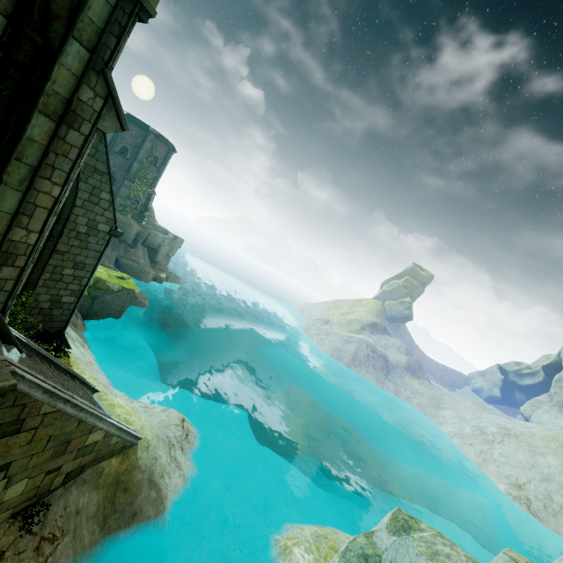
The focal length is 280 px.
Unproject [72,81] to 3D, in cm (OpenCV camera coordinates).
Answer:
(-397, -380, 535)

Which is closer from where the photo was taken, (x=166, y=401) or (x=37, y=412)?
(x=37, y=412)

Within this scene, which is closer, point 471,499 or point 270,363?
point 471,499

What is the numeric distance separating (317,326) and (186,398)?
3717cm

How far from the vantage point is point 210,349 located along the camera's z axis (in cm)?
4141

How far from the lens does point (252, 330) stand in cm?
5175

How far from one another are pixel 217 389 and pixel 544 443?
36.4 meters

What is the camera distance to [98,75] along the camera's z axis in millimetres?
5676

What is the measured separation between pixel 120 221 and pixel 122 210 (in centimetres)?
185

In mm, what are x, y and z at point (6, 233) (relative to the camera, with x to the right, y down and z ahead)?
(-5470, -954, 5602)

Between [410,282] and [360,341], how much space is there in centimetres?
3453

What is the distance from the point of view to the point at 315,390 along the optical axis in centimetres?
3725

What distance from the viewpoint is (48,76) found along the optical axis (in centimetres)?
504

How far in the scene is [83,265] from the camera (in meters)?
11.3

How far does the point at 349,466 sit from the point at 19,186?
29795mm

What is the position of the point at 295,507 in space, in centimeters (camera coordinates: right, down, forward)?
(61, 1004, 1252)

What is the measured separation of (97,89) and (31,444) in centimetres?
748

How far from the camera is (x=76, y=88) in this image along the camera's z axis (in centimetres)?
543

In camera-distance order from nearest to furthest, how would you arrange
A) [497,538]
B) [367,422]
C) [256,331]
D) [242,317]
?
[497,538], [367,422], [256,331], [242,317]

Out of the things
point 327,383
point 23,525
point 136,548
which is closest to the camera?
point 23,525

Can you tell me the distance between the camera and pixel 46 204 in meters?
5.98

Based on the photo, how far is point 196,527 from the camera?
970 cm

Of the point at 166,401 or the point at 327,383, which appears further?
the point at 327,383
